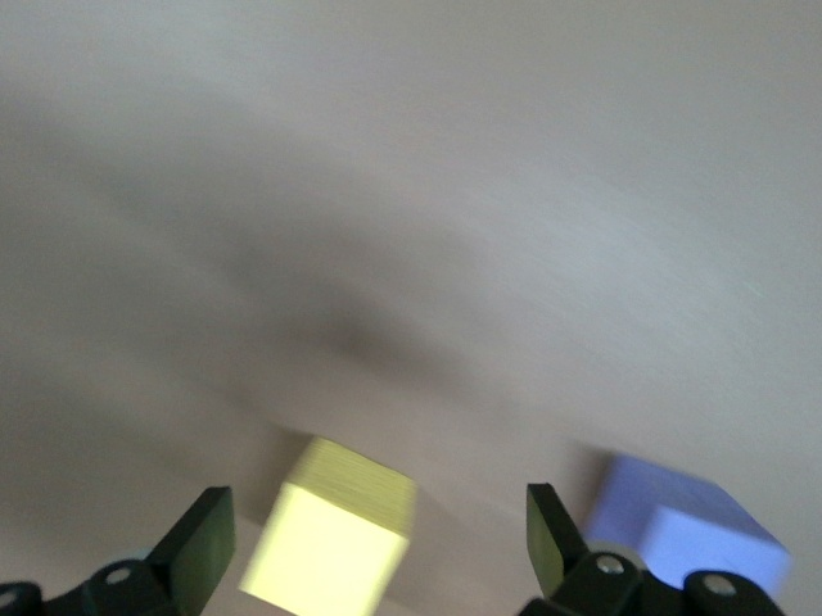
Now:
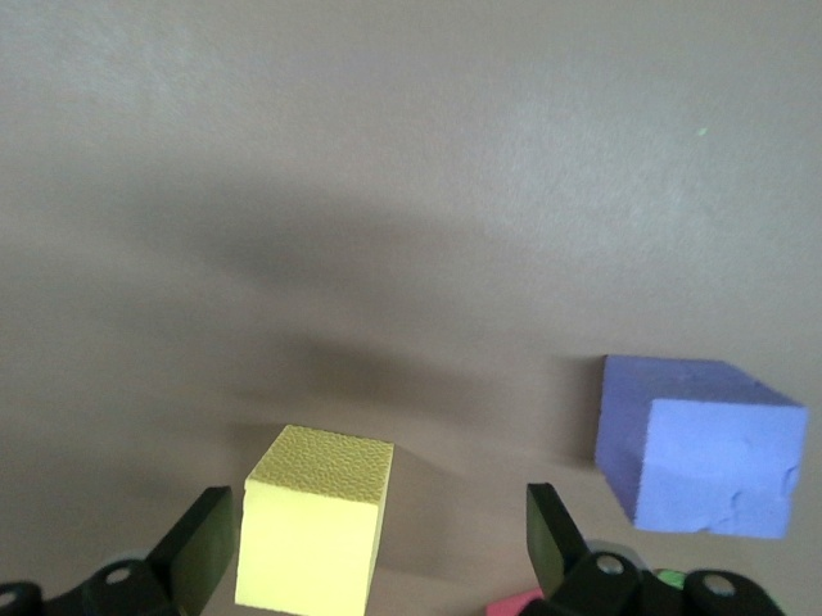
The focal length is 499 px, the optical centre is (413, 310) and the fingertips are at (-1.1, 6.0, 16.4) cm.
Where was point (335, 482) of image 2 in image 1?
[361, 503]
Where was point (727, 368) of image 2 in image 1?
[723, 494]
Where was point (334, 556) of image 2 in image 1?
[346, 570]
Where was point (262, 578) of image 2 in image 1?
[282, 575]
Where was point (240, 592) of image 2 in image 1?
[258, 584]
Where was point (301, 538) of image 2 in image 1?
[322, 546]
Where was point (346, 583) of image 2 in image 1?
[349, 596]
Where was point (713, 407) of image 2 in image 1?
[708, 526]
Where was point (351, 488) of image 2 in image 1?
[375, 512]
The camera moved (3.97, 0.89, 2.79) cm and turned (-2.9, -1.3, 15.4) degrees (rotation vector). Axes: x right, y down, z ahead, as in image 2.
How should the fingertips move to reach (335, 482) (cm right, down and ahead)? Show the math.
Same point in image 1: (361, 503)
Lens distortion: small
Corrected for the turn = (361, 503) rotated by (2.9, 1.3, -15.4) degrees = (422, 480)
Parallax in x = 422 − 335 = 87 px
Pixels from centre = 422 − 413 = 9 px
Depth = (focal length × move right − pixels from centre × move ahead) ÷ parallax = (499 × 3.97 − 9 × 2.79) ÷ 87 = (1981.03 − 25.11) ÷ 87 = 1955.92 ÷ 87 = 22.5 cm
Right of the camera = (x − centre x) × depth ÷ focal length = (335 − 413) × 22.5 ÷ 499 = -3.5 cm
Down from the camera = (y − centre y) × depth ÷ focal length = (482 − 310) × 22.5 ÷ 499 = 7.8 cm
From the fingertips = (right, down, depth) − fingertips = (-3.5, 7.8, 22.5) − (-1.1, 6.0, 16.4) = (-2.4, 1.8, 6.1) cm
Between the fingers? no
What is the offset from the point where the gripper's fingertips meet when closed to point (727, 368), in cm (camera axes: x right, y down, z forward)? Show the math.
Same point in image 1: (723, 494)
Lens distortion: small
Corrected for the turn = (723, 494) rotated by (2.9, 1.3, -15.4) degrees = (769, 379)
Parallax in x = 769 − 727 = 42 px
Pixels from centre = 769 − 413 = 356 px
Depth = (focal length × move right − pixels from centre × move ahead) ÷ parallax = (499 × 3.97 − 356 × 2.79) ÷ 42 = (1981.03 − 993.24) ÷ 42 = 987.79 ÷ 42 = 23.5 cm
Right of the camera ≈ 15.0 cm
Down from the camera ≈ 2.8 cm
From the fingertips = (right, down, depth) − fingertips = (15.0, 2.8, 23.5) − (-1.1, 6.0, 16.4) = (16.1, -3.2, 7.1) cm
Between the fingers? no
